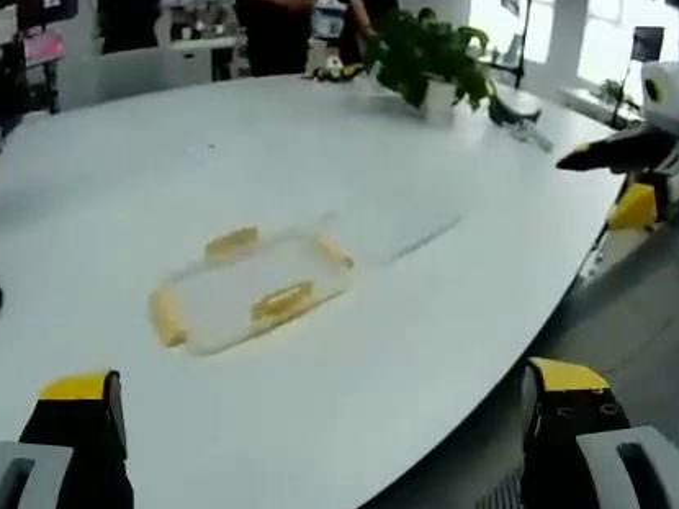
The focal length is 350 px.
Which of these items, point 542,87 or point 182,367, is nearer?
point 182,367

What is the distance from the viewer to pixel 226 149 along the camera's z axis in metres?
0.59

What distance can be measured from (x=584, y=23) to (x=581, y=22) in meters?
0.06

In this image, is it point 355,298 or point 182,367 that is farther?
point 355,298

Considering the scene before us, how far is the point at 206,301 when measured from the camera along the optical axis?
31.0 cm

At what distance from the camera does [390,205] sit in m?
0.48

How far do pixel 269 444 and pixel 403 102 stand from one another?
39.80 inches

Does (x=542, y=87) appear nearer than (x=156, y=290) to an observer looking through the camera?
No

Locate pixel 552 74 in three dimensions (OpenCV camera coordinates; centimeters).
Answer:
(354.9, -278.5, 432.6)

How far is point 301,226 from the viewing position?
42.3cm

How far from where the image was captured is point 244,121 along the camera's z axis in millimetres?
720

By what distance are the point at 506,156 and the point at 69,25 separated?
472.2 centimetres

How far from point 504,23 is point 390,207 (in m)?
5.93

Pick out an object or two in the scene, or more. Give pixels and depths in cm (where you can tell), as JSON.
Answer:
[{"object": "white table", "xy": [282, 144], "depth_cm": 62.6}, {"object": "potted plant", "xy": [429, 59], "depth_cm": 73.1}, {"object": "clear plastic container", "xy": [254, 292]}]

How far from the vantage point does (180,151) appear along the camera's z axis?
57.4 centimetres

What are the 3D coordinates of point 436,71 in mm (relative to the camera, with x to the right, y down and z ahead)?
(248, -449, 757)

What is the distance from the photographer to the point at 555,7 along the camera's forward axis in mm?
3722

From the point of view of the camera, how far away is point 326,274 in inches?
14.19
